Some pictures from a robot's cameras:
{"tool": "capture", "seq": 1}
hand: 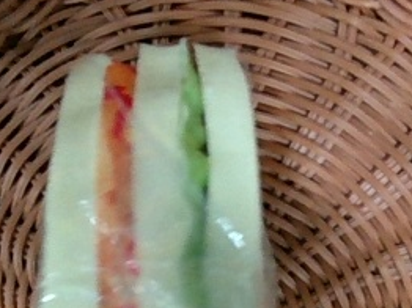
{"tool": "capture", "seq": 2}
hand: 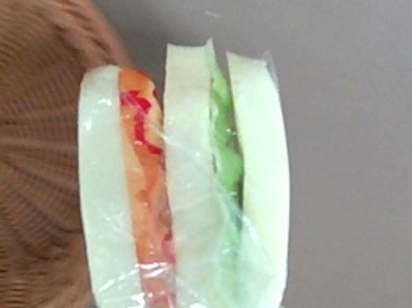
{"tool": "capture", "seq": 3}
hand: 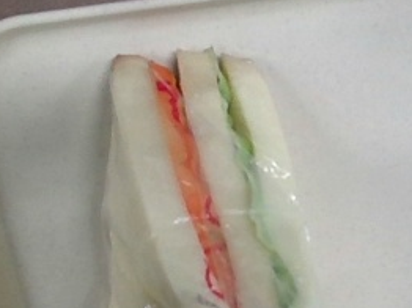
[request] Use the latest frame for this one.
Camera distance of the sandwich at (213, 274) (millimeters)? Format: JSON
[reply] {"value_mm": 160}
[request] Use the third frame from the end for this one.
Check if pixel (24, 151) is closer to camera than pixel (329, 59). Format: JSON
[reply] {"value": false}
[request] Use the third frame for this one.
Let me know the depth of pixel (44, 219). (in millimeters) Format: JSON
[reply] {"value_mm": 218}
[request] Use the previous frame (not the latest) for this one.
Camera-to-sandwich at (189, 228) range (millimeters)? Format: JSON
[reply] {"value_mm": 124}
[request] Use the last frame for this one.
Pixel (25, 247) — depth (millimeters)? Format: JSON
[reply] {"value_mm": 219}
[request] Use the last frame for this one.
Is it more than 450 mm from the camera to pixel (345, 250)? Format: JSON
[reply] {"value": false}
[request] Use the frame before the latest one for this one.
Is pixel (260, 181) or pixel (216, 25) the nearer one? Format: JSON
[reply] {"value": "pixel (260, 181)"}
